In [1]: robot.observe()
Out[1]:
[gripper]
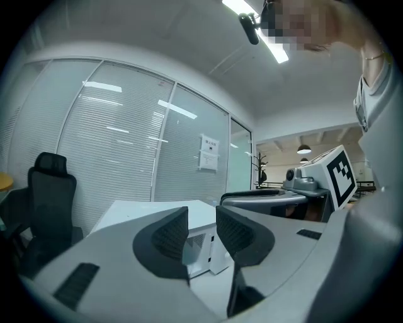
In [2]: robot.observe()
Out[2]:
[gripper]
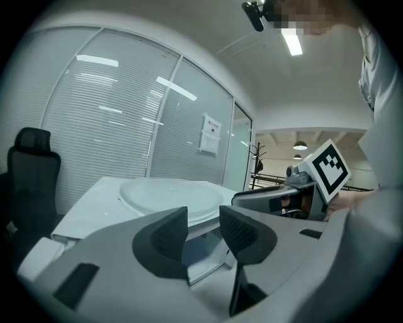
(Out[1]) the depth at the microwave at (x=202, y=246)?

260 mm

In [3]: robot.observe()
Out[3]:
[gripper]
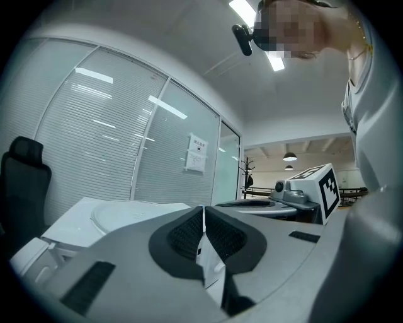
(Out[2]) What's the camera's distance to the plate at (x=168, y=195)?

215 mm

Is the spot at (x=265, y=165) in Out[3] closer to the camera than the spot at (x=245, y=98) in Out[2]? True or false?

false

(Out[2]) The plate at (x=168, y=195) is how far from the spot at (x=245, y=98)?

2312 mm

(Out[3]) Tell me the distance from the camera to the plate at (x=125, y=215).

209 mm

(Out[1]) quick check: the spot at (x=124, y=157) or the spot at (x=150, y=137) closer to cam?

the spot at (x=124, y=157)

